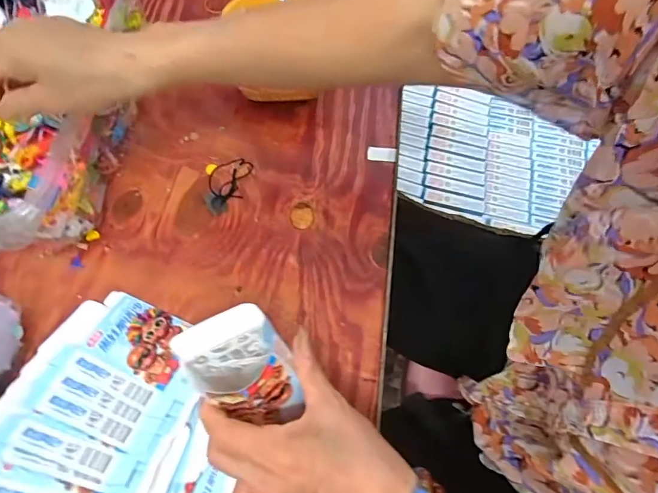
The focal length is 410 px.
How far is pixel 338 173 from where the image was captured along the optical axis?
46.3cm

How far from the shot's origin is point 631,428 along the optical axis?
259 millimetres

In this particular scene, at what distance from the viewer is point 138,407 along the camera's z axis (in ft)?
1.124

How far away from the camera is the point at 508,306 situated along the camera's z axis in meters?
0.520

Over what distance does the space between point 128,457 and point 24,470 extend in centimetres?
7.7

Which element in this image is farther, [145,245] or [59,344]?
[145,245]

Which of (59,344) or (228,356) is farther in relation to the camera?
(59,344)

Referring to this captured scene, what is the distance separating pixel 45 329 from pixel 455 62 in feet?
1.413

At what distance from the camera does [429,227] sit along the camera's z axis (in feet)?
1.839

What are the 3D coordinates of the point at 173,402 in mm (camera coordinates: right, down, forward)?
(-131, 129, 348)

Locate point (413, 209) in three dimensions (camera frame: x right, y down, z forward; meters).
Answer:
(0.110, -0.052, 0.562)

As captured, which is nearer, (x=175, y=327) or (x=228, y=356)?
(x=228, y=356)

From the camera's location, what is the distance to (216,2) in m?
0.531

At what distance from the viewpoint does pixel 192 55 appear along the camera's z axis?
0.279m

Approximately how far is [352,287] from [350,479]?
179 mm

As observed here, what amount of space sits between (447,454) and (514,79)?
15.42 inches

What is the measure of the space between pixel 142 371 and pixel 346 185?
0.270 metres

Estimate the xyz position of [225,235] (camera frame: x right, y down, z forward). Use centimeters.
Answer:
(-11.1, -1.3, 43.0)

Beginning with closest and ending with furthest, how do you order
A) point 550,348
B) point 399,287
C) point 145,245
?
point 550,348 → point 145,245 → point 399,287

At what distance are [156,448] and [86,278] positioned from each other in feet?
0.600

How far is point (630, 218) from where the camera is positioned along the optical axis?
230 mm

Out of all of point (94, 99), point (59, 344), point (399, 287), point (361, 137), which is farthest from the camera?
point (399, 287)

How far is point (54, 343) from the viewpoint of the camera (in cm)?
36.1
